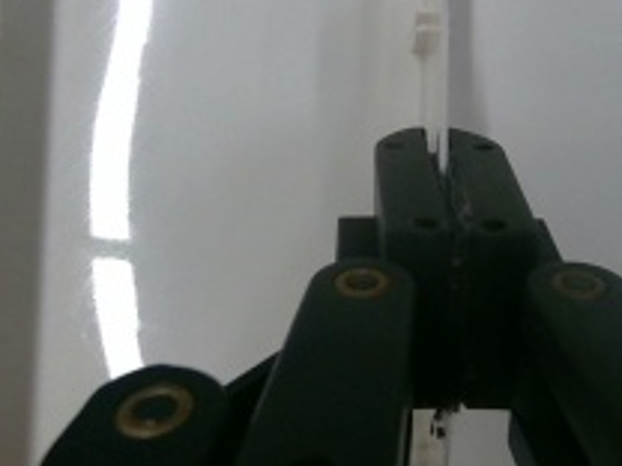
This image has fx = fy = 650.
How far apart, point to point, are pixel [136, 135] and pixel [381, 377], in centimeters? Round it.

~16 centimeters

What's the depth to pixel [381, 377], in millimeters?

~65 millimeters

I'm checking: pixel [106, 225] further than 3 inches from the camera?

Yes

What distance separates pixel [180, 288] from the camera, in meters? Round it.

~0.20 meters

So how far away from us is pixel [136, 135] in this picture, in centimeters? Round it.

~21 centimeters

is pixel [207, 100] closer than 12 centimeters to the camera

No

